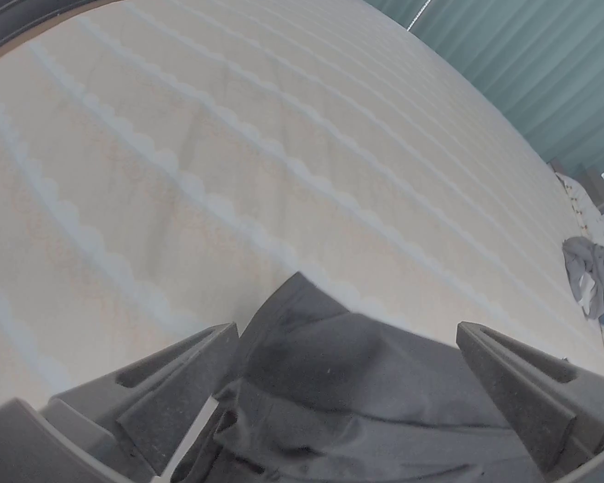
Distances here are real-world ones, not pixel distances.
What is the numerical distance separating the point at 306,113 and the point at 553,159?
6.222 feet

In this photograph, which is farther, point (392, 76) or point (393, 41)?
point (393, 41)

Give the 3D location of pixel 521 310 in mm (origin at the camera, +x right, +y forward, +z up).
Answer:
(311, 254, -113)

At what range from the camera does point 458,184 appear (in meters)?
0.310

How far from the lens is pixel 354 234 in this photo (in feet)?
0.681

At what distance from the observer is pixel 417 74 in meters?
0.467

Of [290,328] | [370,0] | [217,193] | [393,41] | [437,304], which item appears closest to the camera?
[290,328]

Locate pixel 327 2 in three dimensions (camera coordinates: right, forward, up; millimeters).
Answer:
(47, 514, 730)

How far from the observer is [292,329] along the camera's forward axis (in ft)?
0.503

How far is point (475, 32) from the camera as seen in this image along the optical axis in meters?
0.752

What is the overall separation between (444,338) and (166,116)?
32.8 centimetres

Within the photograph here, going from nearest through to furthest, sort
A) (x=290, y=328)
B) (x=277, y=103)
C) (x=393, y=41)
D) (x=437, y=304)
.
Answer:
(x=290, y=328) < (x=437, y=304) < (x=277, y=103) < (x=393, y=41)

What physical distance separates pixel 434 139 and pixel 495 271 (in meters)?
0.237

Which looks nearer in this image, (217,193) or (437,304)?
(217,193)

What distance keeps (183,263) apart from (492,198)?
46.7 cm

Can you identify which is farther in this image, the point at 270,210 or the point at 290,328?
the point at 270,210

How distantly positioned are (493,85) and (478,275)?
1.446 meters

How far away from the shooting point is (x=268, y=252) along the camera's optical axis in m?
0.176

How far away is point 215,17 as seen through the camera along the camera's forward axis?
0.279m

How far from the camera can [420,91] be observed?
0.416 metres

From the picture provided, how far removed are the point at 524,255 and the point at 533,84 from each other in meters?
1.378

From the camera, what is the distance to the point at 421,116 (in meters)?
0.358

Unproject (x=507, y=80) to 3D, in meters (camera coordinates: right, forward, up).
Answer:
(1.146, 0.846, 0.910)
